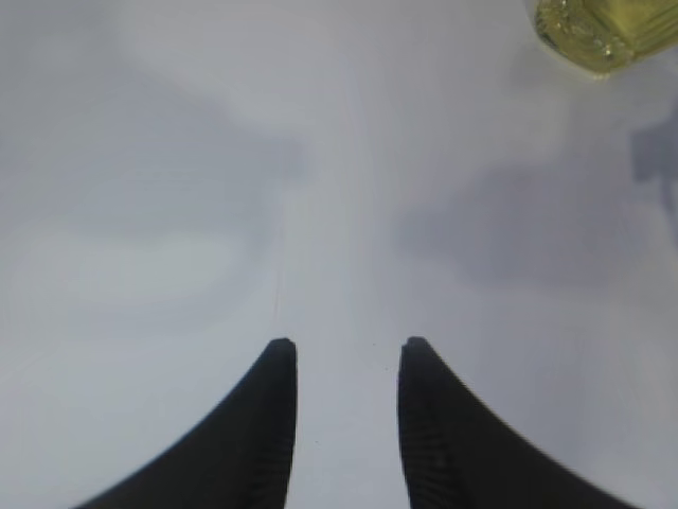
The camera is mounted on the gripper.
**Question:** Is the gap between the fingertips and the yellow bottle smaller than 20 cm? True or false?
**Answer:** false

